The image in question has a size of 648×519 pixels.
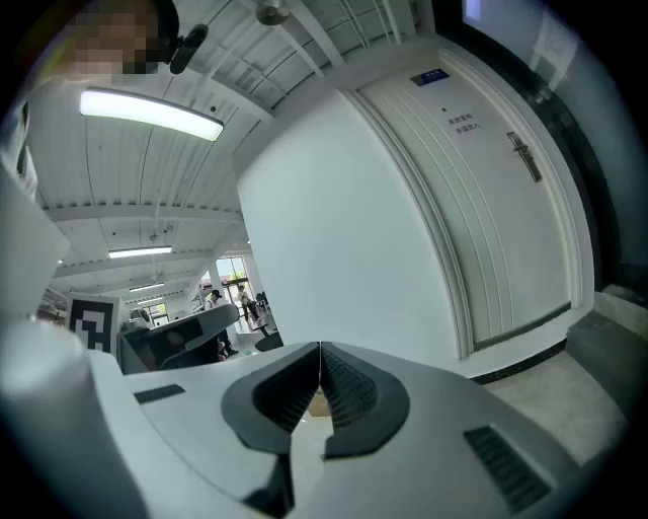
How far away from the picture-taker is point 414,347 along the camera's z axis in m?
0.874

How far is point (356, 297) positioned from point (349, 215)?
57.5cm

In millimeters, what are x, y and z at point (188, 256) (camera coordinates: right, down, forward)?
(-3855, -78, 3528)

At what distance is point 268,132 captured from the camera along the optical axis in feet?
4.362

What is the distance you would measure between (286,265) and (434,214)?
118.5 cm

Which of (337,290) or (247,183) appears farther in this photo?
(247,183)

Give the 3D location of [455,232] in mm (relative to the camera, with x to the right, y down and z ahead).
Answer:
(770, -159, 731)

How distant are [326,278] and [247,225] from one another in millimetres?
1100

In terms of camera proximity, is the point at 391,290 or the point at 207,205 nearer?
the point at 391,290

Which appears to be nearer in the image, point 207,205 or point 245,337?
point 207,205

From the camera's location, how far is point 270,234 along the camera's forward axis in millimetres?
1404

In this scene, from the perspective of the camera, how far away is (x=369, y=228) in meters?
0.963

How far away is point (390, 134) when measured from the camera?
794 mm

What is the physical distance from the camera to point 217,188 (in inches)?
81.91

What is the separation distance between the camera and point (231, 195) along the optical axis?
2.411 m

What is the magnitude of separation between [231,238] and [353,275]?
3.587 meters

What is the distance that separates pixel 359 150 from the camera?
92.3cm
